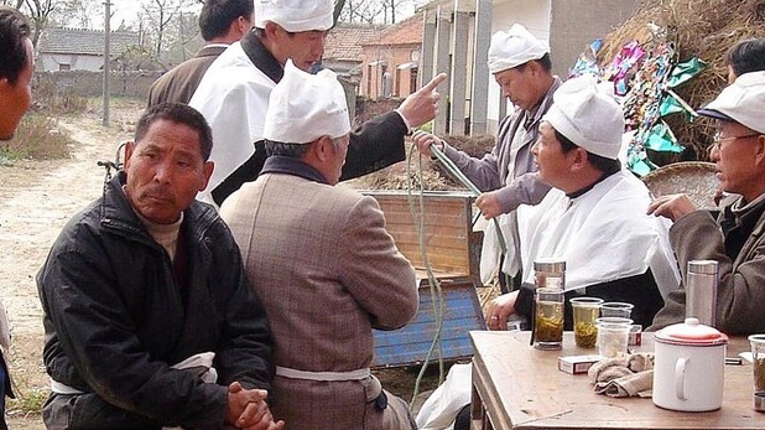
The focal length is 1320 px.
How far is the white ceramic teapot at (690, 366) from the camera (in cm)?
267.0
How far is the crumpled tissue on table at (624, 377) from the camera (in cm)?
290.8
